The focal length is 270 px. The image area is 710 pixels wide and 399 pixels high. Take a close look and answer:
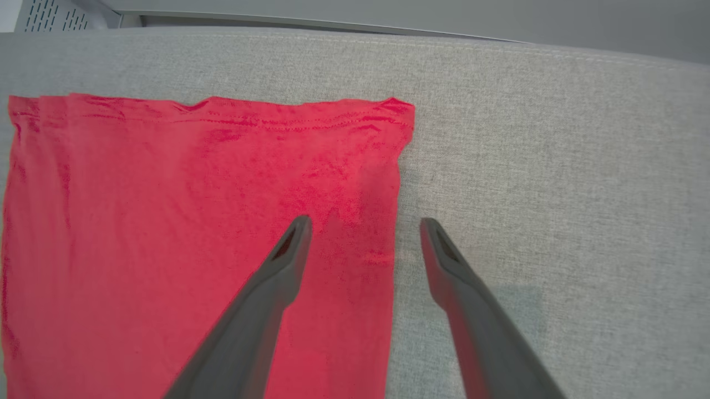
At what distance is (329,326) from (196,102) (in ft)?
0.580

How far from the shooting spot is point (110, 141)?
0.602 feet

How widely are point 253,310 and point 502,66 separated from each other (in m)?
0.194

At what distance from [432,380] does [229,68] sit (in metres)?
0.243

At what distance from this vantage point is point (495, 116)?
16.5cm

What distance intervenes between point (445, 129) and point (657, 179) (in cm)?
12.4

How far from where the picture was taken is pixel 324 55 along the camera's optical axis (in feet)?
0.616

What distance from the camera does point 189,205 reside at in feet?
0.567

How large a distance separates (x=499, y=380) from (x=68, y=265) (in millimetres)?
254

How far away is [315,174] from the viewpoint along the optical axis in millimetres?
166

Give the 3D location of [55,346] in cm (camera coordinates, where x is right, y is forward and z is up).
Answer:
(-19.8, 16.7, -9.8)

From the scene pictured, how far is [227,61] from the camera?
7.68 inches

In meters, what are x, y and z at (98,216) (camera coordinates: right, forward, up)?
(-0.171, 0.176, -0.012)

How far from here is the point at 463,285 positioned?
76 millimetres

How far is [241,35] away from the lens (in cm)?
20.0

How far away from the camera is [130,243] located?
0.171 meters

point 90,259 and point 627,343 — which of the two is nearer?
point 627,343

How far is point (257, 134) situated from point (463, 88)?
134mm

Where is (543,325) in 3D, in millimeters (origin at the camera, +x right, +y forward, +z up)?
(105, 148, -70)

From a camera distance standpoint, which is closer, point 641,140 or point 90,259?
point 641,140
